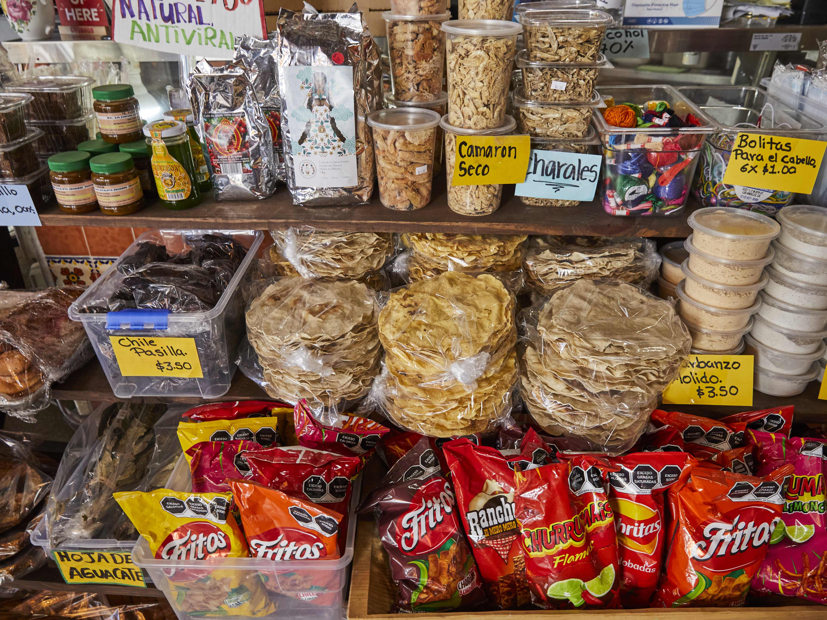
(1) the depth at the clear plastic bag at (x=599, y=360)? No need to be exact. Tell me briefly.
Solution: 89 centimetres.
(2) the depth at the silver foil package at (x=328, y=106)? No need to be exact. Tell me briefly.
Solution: 92 centimetres.
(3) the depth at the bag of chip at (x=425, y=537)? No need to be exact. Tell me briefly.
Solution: 95 centimetres.
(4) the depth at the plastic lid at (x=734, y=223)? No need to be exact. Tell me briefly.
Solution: 95 centimetres.
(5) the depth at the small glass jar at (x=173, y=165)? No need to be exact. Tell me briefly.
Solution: 97 centimetres.
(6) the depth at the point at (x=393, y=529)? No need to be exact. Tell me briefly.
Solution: 95 centimetres.
